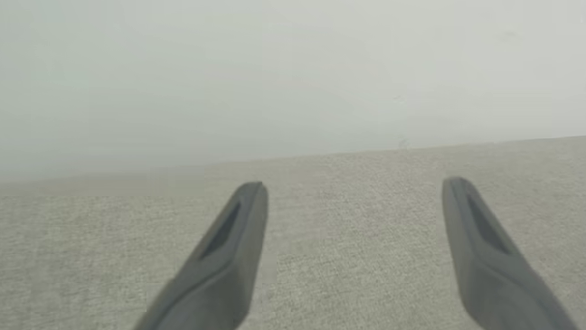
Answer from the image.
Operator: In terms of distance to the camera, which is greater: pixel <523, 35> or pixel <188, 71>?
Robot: pixel <523, 35>
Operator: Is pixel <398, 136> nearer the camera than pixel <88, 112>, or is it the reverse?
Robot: pixel <88, 112>
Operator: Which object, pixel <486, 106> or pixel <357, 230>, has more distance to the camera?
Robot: pixel <486, 106>
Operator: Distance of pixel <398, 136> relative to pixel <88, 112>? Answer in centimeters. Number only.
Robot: 37.3
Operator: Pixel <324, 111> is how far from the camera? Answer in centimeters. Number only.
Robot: 56.3
